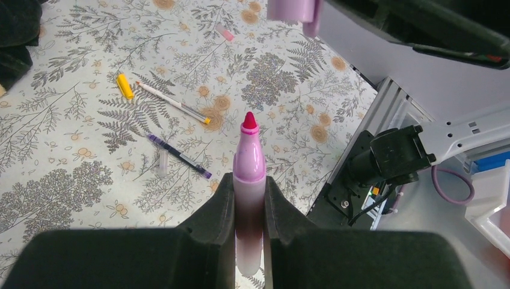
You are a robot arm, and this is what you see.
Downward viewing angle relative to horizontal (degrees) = 59°
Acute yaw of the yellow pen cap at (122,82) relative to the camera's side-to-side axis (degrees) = 58°
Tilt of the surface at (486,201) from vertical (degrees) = 3°
